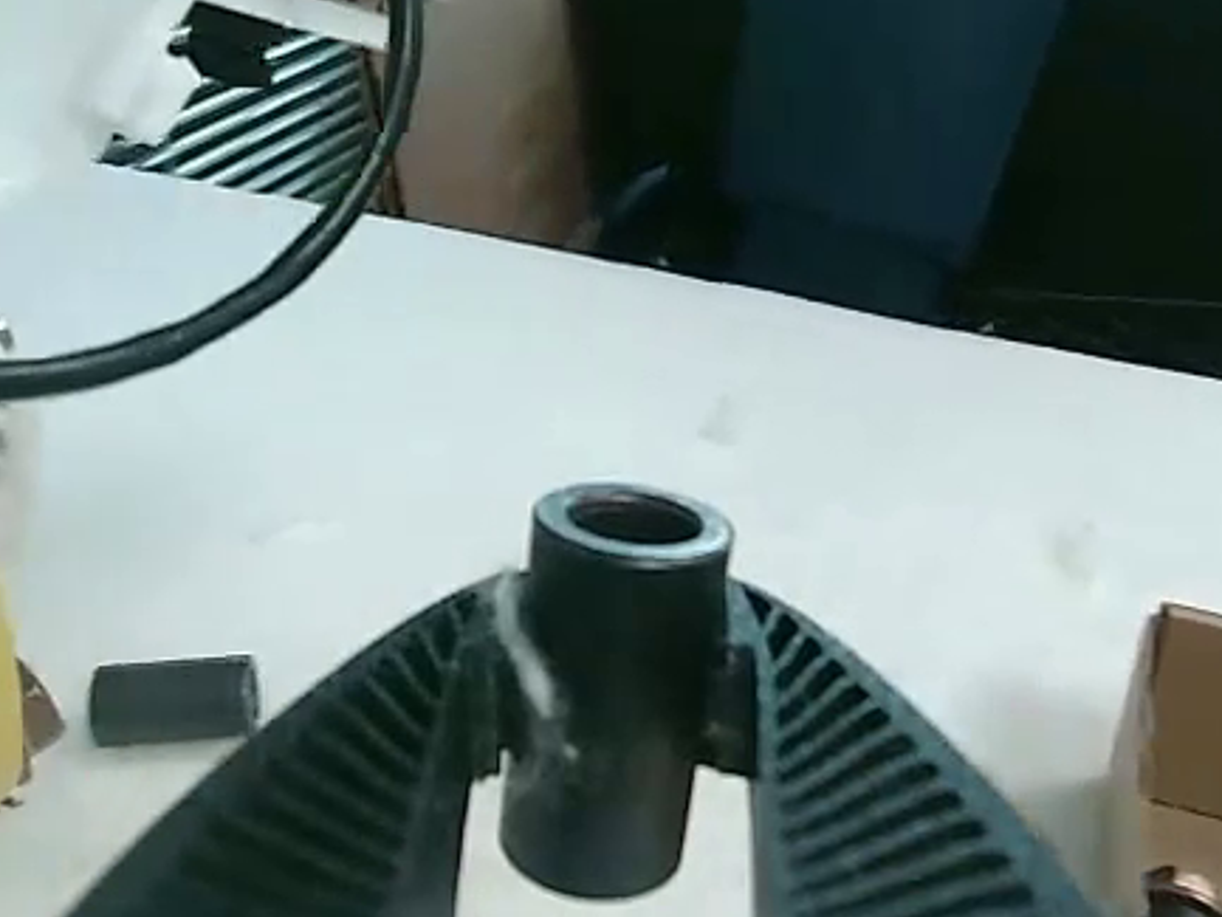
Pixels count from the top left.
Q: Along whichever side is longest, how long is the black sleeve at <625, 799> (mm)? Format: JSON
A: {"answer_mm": 42}
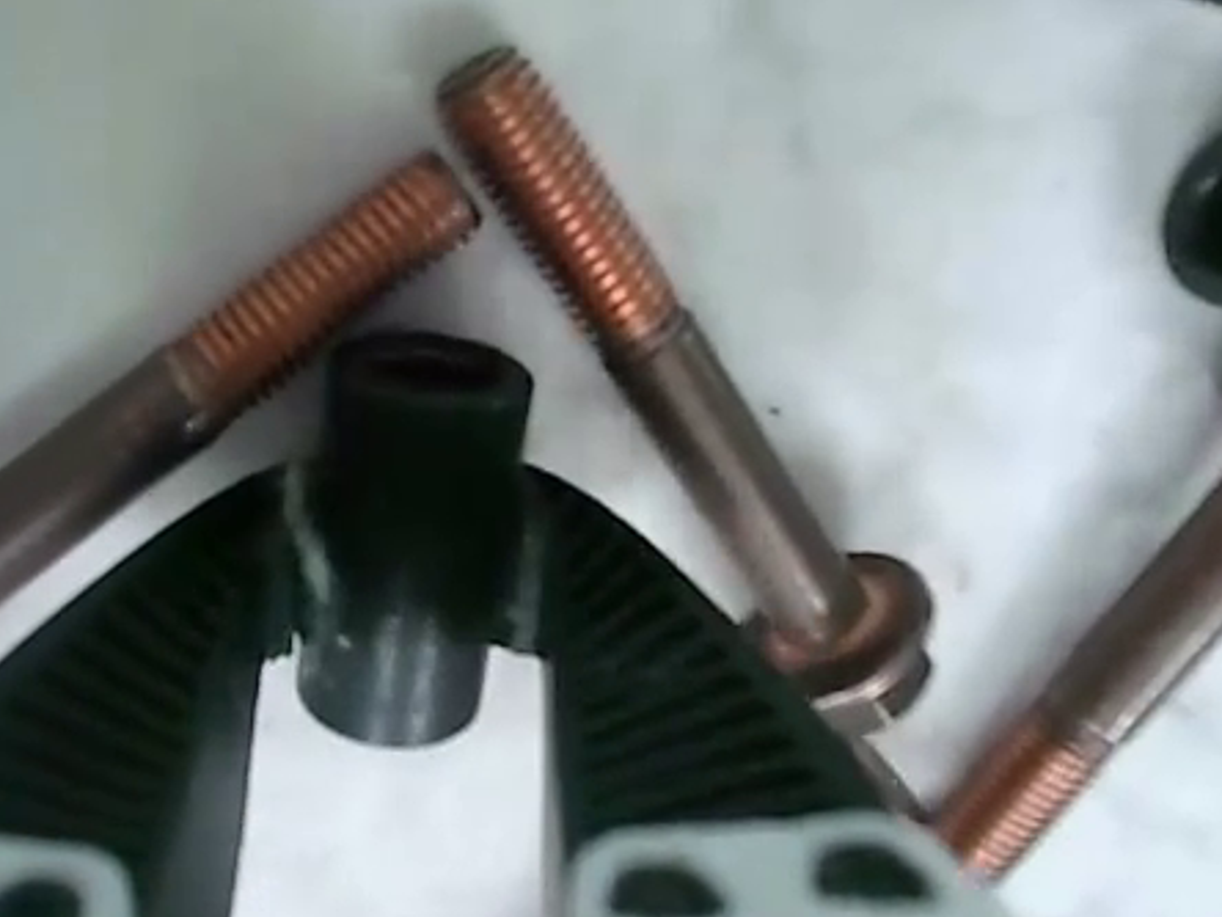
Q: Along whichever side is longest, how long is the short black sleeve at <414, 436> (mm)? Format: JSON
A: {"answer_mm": 42}
